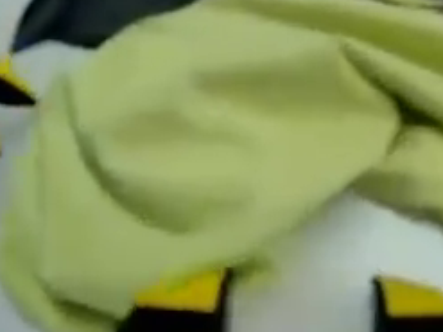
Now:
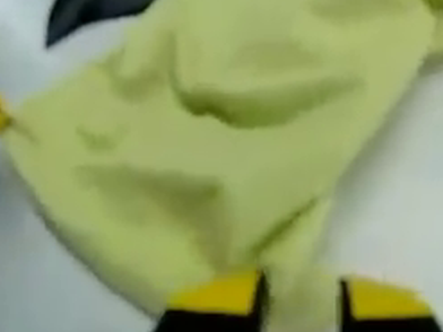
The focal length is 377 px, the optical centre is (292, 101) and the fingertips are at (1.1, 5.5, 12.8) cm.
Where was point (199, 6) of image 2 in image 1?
[146, 58]
